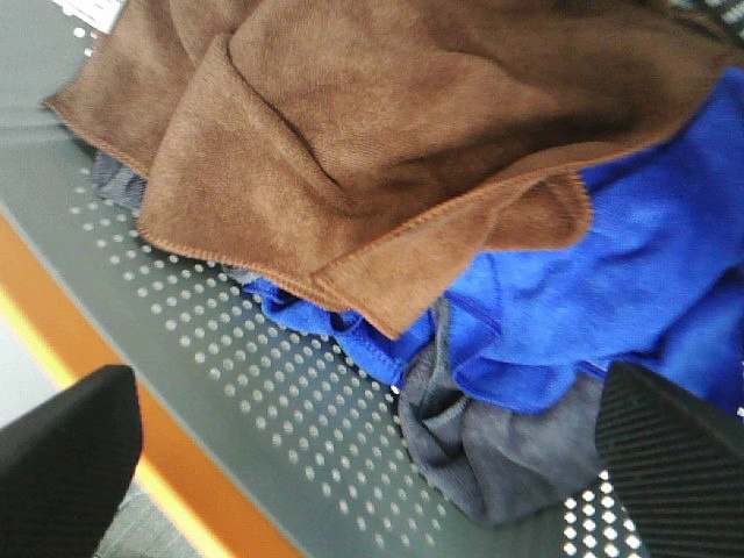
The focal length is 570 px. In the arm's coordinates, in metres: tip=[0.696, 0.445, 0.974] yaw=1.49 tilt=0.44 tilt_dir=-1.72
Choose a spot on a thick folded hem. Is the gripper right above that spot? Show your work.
Thick folded hem: at (488, 209)
Spot straight below the gripper: (515, 222)
Offset right in the picture: about -0.007 m
Offset up in the picture: about 0.010 m
Picture right, in the arm's axes = (cos(yaw), sin(yaw)) = (cos(1.49), sin(1.49)) = (0.081, 0.997)
Picture up, in the arm's axes = (-sin(yaw), cos(yaw)) = (-0.997, 0.081)
Move = offset right * picture right + offset up * picture up = -0.007 * (0.081, 0.997) + 0.010 * (-0.997, 0.081) = (-0.011, -0.006) m
Goal = tip + move = (0.696, 0.445) + (-0.011, -0.006) = (0.685, 0.439) m
Distance to move = sqrt((-0.011)^2 + (-0.006)^2) = 0.013 m
Lined up (within 0.02 m)? 0.013 < 0.02, so yes
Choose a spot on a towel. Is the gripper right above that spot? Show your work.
Towel: at (384, 127)
Spot straight below the gripper: (515, 222)
Offset right in the picture: about -0.054 m
Offset up in the picture: about 0.041 m
Picture right, in the arm's axes = (cos(yaw), sin(yaw)) = (cos(1.49), sin(1.49)) = (0.081, 0.997)
Picture up, in the arm's axes = (-sin(yaw), cos(yaw)) = (-0.997, 0.081)
Move = offset right * picture right + offset up * picture up = -0.054 * (0.081, 0.997) + 0.041 * (-0.997, 0.081) = (-0.045, -0.051) m
Goal = tip + move = (0.696, 0.445) + (-0.045, -0.051) = (0.651, 0.394) m
Distance to move = sqrt((-0.045)^2 + (-0.051)^2) = 0.068 m
Lined up (within 0.02 m)? 0.068 >= 0.02, so no
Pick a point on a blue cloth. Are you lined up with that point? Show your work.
Blue cloth: at (651, 256)
Spot straight below the gripper: (515, 222)
Offset right in the picture: about 0.057 m
Offset up in the picture: about -0.009 m
Picture right, in the arm's axes = (cos(yaw), sin(yaw)) = (cos(1.49), sin(1.49)) = (0.081, 0.997)
Picture up, in the arm's axes = (-sin(yaw), cos(yaw)) = (-0.997, 0.081)
Move = offset right * picture right + offset up * picture up = 0.057 * (0.081, 0.997) + (-0.009) * (-0.997, 0.081) = (0.014, 0.056) m
Goal = tip + move = (0.696, 0.445) + (0.014, 0.056) = (0.710, 0.501) m
Distance to move = sqrt(0.014^2 + 0.056^2) = 0.058 m
Lined up (within 0.02 m)? 0.058 >= 0.02, so no
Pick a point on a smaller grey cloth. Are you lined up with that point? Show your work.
Smaller grey cloth: at (488, 453)
Spot straight below the gripper: (515, 222)
Offset right in the picture: about 0.001 m
Offset up in the picture: about -0.119 m
Picture right, in the arm's axes = (cos(yaw), sin(yaw)) = (cos(1.49), sin(1.49)) = (0.081, 0.997)
Picture up, in the arm's axes = (-sin(yaw), cos(yaw)) = (-0.997, 0.081)
Move = offset right * picture right + offset up * picture up = 0.001 * (0.081, 0.997) + (-0.119) * (-0.997, 0.081) = (0.119, -0.009) m
Goal = tip + move = (0.696, 0.445) + (0.119, -0.009) = (0.815, 0.436) m
Distance to move = sqrt(0.119^2 + (-0.009)^2) = 0.119 m
Lined up (within 0.02 m)? 0.119 >= 0.02, so no
